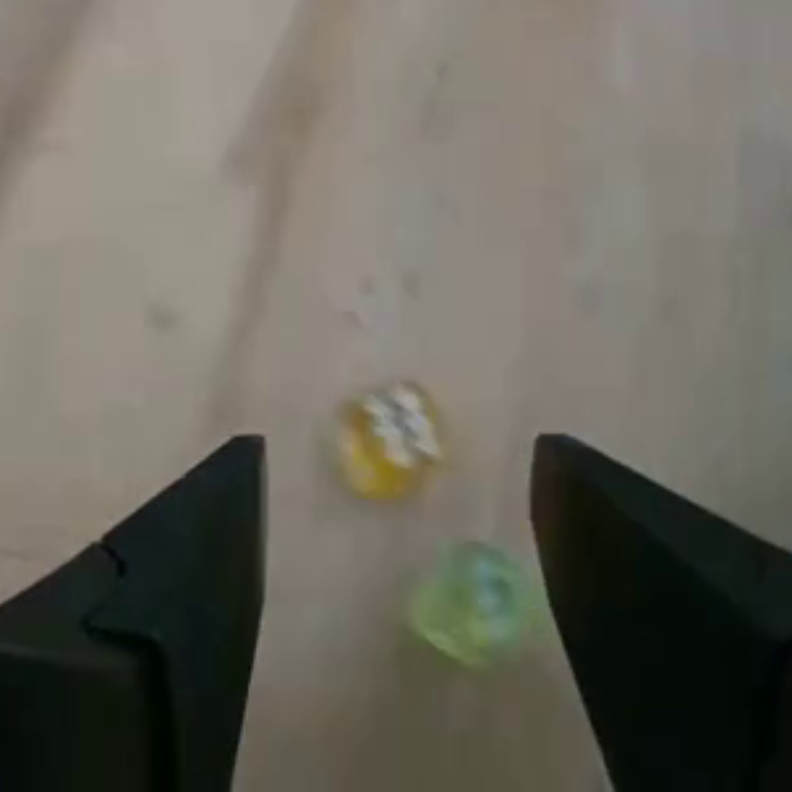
Planning a pinch grasp on the tiny yellow die: how wide is it? [m]
0.019 meters
Give me the range from the camera to the tiny yellow die. [m]
0.143 meters
